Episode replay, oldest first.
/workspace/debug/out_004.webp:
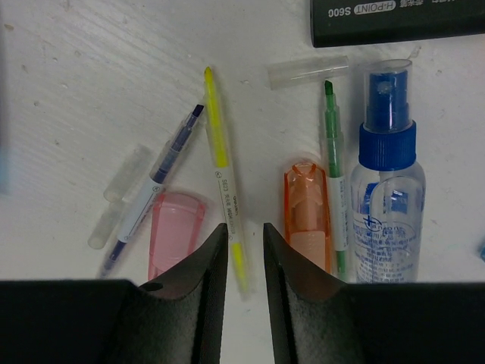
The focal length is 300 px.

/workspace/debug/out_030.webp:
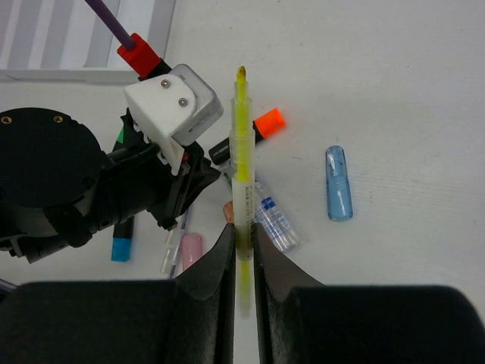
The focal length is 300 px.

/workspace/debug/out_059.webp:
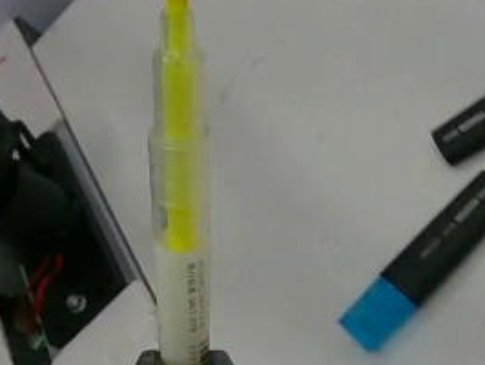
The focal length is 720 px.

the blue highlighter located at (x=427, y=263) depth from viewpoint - 35.1 centimetres.
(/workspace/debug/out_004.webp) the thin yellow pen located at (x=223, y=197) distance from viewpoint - 16.1 centimetres.
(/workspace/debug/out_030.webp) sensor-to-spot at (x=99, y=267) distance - 43.8 centimetres.
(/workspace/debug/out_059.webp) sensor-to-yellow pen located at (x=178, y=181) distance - 11.4 centimetres.
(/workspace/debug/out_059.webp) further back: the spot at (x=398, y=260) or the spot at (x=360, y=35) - The spot at (x=360, y=35).
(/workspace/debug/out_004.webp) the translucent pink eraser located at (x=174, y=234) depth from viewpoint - 16.4 centimetres.
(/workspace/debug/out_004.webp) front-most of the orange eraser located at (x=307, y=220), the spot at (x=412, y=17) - The spot at (x=412, y=17).
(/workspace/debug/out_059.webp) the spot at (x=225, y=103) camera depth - 51.2 centimetres.
